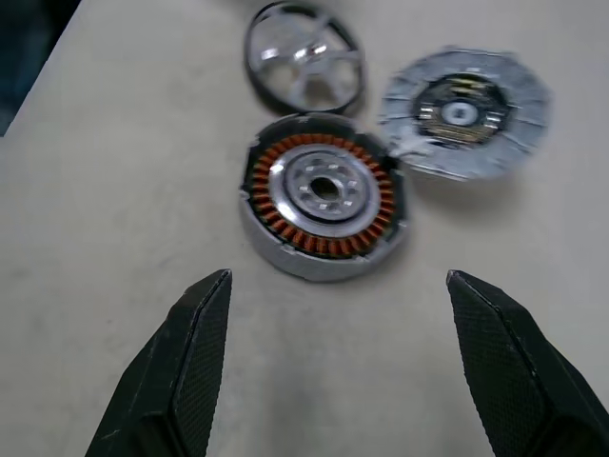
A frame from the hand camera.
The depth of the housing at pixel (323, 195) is 16.5 centimetres.
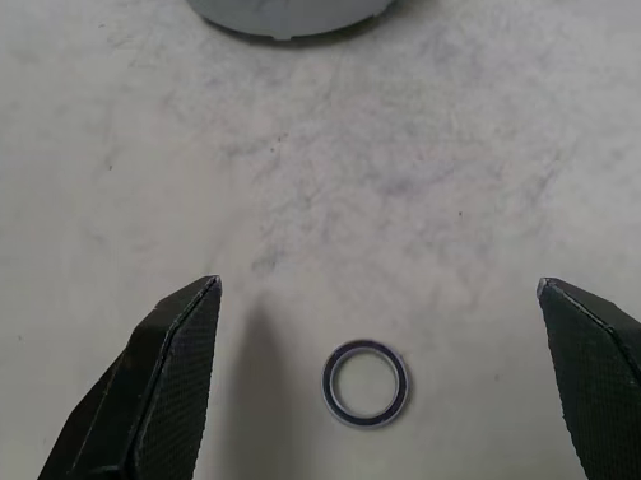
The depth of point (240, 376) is 11.1 centimetres.
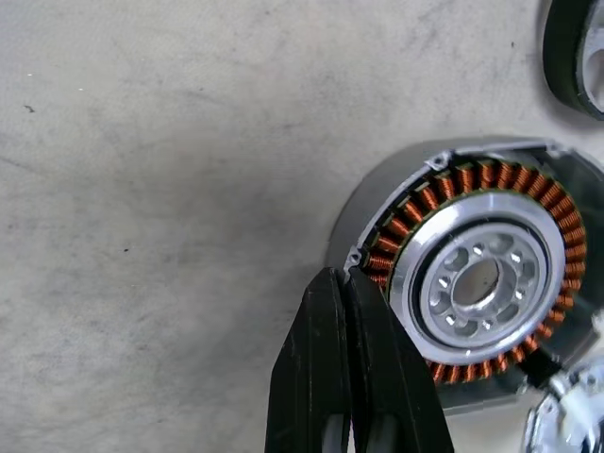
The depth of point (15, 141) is 8.3 centimetres.
